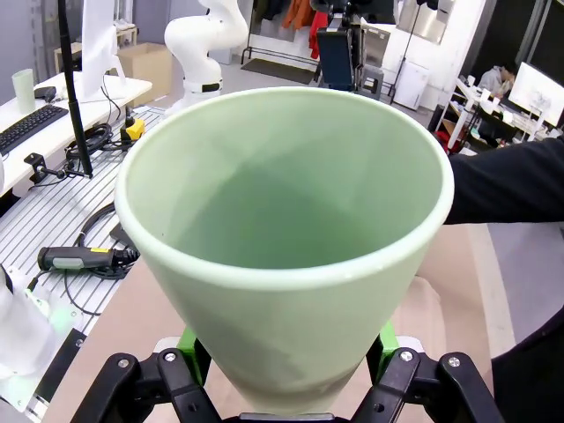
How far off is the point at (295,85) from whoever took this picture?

around 141.4 inches

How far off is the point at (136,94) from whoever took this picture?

around 41.4 inches

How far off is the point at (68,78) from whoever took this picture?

around 18.9 inches

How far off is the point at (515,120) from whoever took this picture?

around 91.7 inches

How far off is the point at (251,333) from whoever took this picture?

around 2.5 inches

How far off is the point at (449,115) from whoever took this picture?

around 121.5 inches

